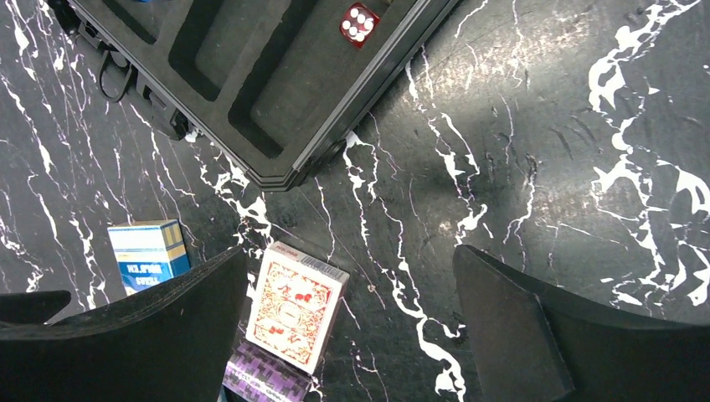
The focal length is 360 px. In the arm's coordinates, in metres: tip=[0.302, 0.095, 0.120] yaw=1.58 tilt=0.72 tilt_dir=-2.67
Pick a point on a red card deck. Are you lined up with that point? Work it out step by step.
Red card deck: pixel (301, 284)
Spot straight below the gripper: (408, 197)
Error right in the picture ≈ -0.075 m
Error up in the picture ≈ -0.068 m
Picture right, in the arm's axes = (cos(yaw), sin(yaw)) = (cos(1.58), sin(1.58)) = (-0.009, 1.000)
Picture up, in the arm's axes = (-sin(yaw), cos(yaw)) = (-1.000, -0.009)
Move = error right × picture right + error up × picture up = -0.075 × (-0.009, 1.000) + (-0.068) × (-1.000, -0.009) = (0.069, -0.074) m
Goal = tip + move = (0.302, 0.095) + (0.069, -0.074) = (0.371, 0.021) m
Length of the move = √(0.069² + (-0.074)²) = 0.101 m
Lined up (within 0.02 m)? 0.101 ≥ 0.02, so no
